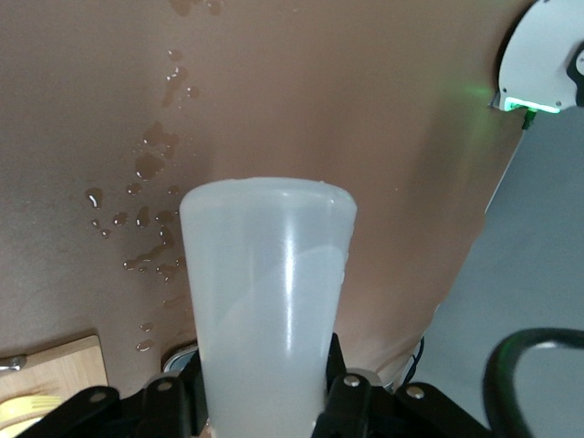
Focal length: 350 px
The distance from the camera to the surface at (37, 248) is 0.295 metres.
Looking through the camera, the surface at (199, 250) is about 0.117 metres away.
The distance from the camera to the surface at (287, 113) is 0.371 metres.
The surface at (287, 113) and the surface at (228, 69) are 0.082 metres apart.
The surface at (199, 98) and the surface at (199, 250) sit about 0.231 metres from each other.
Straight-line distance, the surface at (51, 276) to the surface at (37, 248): 0.032 metres.
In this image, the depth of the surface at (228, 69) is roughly 0.311 metres.
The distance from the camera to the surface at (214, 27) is 0.287 metres.
